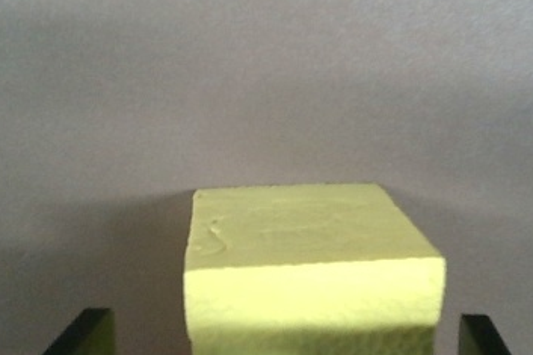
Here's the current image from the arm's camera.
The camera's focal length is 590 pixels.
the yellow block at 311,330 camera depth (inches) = 5.0
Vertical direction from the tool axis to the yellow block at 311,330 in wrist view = up
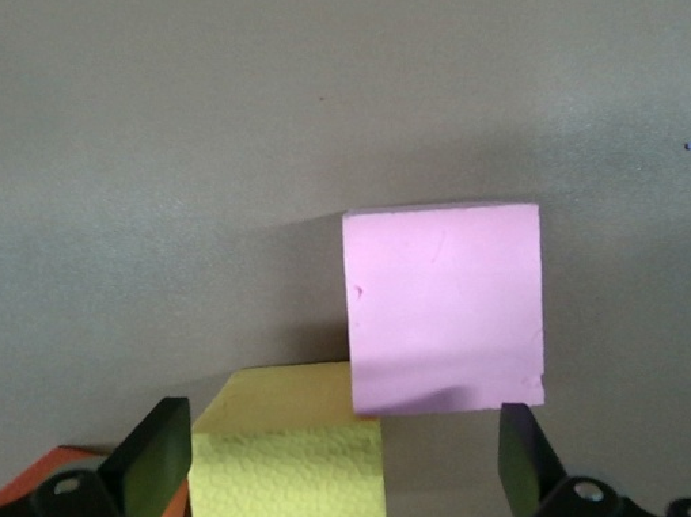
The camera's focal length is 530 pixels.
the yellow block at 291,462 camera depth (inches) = 6.3
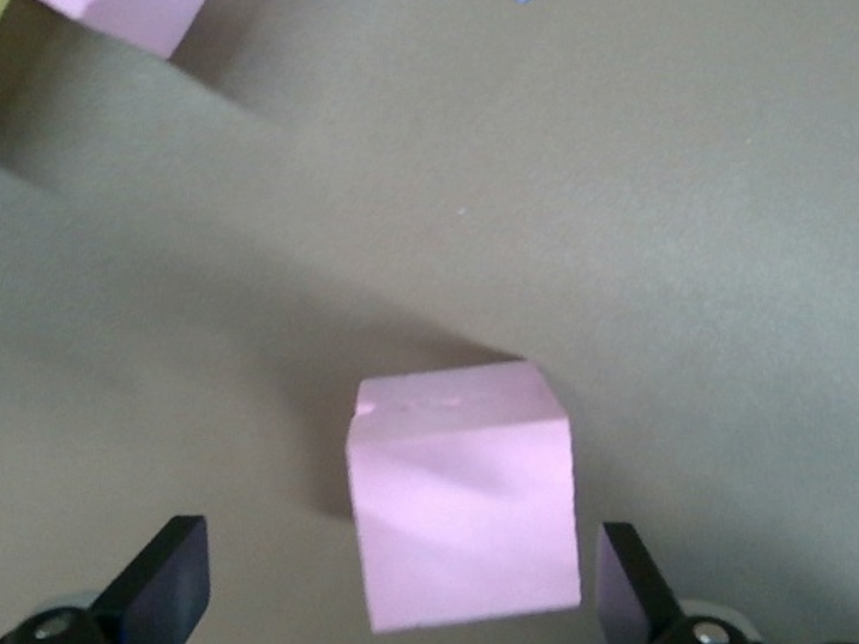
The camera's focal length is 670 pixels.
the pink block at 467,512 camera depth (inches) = 7.4
